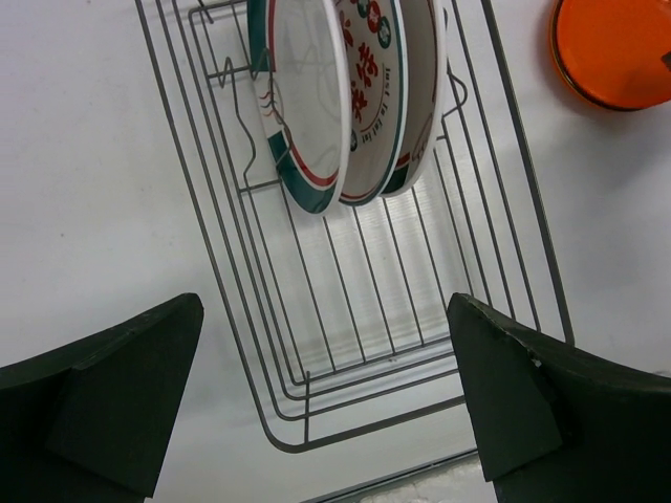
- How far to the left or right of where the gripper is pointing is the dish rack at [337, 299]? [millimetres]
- 5 mm right
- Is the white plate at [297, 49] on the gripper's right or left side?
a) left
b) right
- a
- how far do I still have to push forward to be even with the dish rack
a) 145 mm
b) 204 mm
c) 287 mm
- a
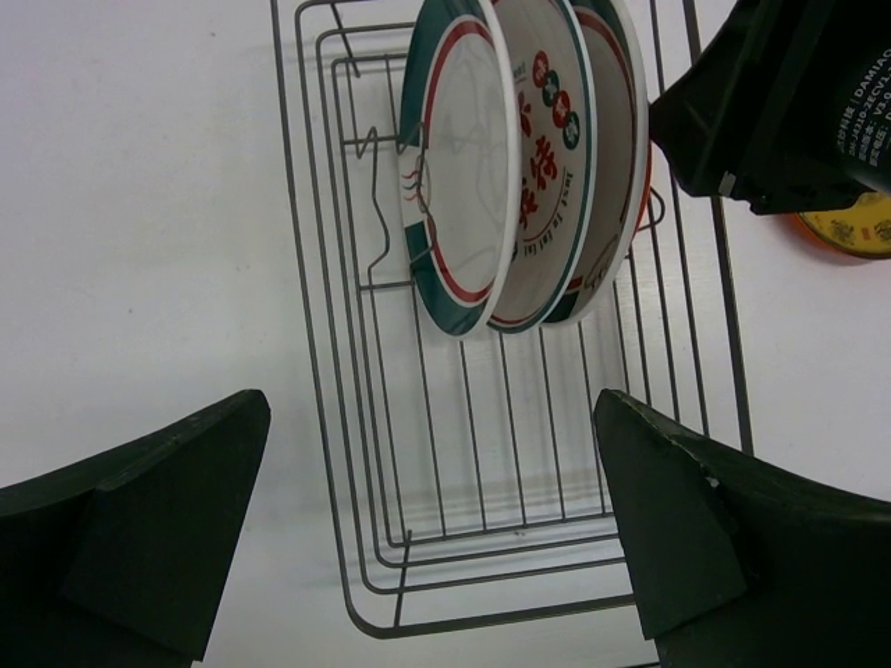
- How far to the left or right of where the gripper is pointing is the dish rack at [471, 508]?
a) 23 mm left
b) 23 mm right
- b
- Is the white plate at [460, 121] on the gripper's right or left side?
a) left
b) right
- b
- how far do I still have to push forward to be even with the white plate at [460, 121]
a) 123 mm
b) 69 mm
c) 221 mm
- c
